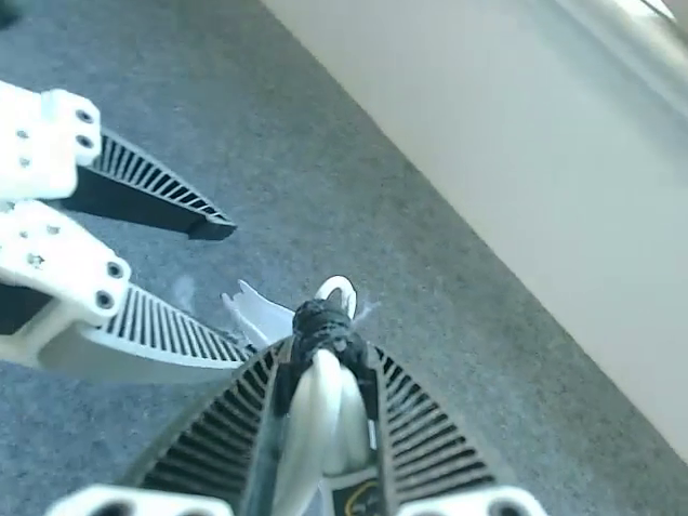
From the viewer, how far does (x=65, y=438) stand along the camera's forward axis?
316 mm

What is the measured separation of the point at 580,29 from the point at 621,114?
80 mm

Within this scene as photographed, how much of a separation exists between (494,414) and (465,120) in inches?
12.03

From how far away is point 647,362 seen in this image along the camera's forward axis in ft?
1.630

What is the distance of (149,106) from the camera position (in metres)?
0.496

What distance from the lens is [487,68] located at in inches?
19.18

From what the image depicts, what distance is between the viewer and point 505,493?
0.242 ft

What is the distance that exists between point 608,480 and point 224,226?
0.454 metres

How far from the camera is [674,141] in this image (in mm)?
397

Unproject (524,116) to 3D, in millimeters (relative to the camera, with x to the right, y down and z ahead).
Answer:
(179, -141, 480)

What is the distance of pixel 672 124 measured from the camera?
393 millimetres

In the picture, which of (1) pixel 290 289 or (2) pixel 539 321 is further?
(2) pixel 539 321

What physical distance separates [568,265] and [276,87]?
0.391 metres

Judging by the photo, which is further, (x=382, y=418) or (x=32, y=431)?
(x=32, y=431)

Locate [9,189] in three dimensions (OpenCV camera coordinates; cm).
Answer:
(-8.4, -1.7, 12.5)

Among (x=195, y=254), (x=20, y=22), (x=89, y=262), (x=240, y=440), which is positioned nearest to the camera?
(x=240, y=440)

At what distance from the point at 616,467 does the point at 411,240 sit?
0.301m

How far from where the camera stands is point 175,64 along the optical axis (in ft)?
1.784

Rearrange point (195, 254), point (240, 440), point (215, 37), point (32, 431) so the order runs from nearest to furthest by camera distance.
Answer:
point (240, 440)
point (32, 431)
point (195, 254)
point (215, 37)

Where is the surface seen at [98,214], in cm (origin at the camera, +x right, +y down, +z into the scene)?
(-8.9, -1.6, 17.9)

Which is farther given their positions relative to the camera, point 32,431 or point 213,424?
point 32,431

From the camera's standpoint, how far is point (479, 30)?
476mm

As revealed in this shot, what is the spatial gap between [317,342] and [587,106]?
0.415 meters
